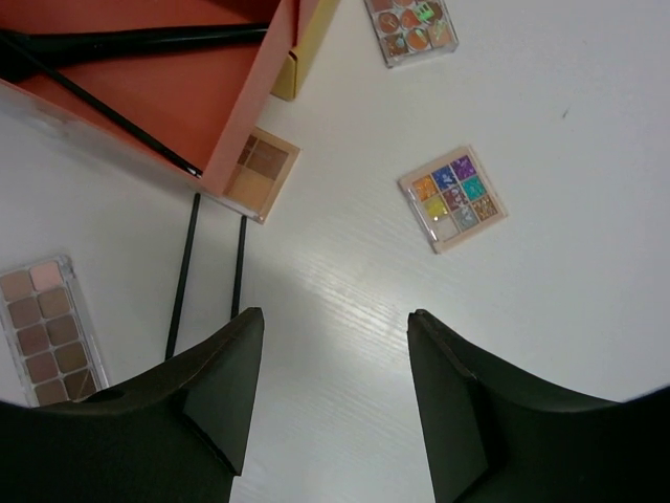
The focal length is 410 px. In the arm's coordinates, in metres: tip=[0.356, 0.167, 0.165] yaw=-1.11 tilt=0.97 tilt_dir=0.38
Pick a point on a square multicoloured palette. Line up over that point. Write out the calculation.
Square multicoloured palette: pixel (453, 198)
Spot straight below the gripper: (311, 307)
Error right in the image ≈ 0.120 m
Error up in the image ≈ 0.090 m
Image right, in the arm's axes = (cos(yaw), sin(yaw)) = (cos(-1.11), sin(-1.11)) = (0.445, -0.896)
Image up, in the arm's axes = (-sin(yaw), cos(yaw)) = (0.896, 0.445)
Move = error right × image right + error up × image up = 0.120 × (0.445, -0.896) + 0.090 × (0.896, 0.445) = (0.134, -0.067) m
New position = tip + move = (0.356, 0.167) + (0.134, -0.067) = (0.490, 0.100) m
Length of the move = √(0.134² + (-0.067)²) = 0.150 m
Lined up before moving (within 0.02 m)? 0.150 ≥ 0.02, so no
